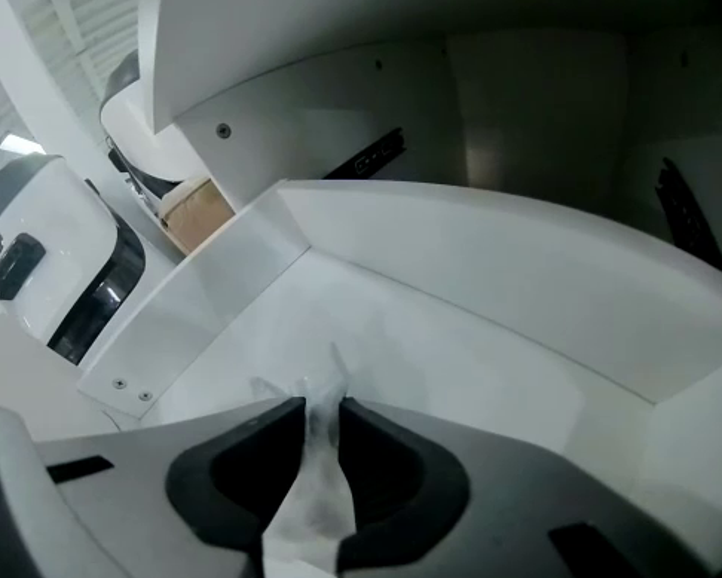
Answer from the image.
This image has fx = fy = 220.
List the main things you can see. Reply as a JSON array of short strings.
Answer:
["gripper with black fingers", "crumpled translucent whitish item", "open white drawer", "white cabinet interior", "black drawer rails", "screws", "brown box-like object", "white and black equipment in the background"]
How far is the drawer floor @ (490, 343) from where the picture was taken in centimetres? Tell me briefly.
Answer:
Maybe 15.0 cm.
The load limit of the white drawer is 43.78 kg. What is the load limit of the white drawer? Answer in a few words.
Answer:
43.78 kg
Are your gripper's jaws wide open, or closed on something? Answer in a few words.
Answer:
Closed on something
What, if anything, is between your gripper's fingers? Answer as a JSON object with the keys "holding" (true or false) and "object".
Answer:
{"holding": true, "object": "crumpled translucent whitish item, like a piece of thin plastic"}
